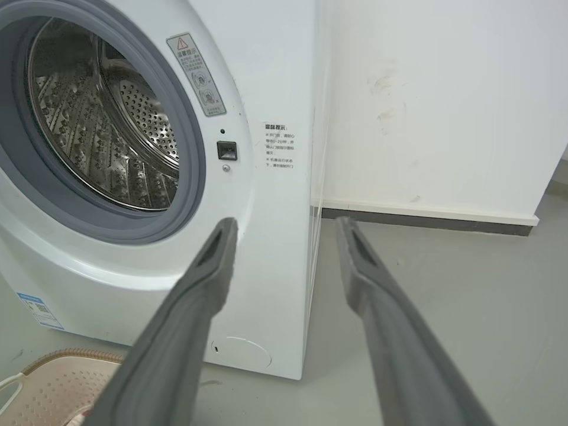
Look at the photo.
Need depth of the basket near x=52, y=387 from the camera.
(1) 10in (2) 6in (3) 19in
3
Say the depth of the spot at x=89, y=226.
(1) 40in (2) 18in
2
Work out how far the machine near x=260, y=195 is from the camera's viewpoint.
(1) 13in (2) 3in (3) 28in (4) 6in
1
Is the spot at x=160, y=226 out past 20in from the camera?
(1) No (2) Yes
1
